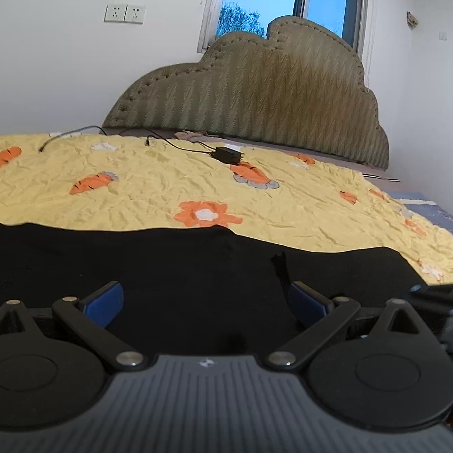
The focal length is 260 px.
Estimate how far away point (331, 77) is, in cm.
128.4
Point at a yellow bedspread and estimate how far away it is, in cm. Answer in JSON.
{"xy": [143, 181], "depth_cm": 45.2}
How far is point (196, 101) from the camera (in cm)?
111.7
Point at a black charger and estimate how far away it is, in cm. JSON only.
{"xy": [227, 154], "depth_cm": 67.4}
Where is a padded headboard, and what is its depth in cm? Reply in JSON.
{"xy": [266, 93], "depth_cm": 121.2}
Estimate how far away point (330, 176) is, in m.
0.760
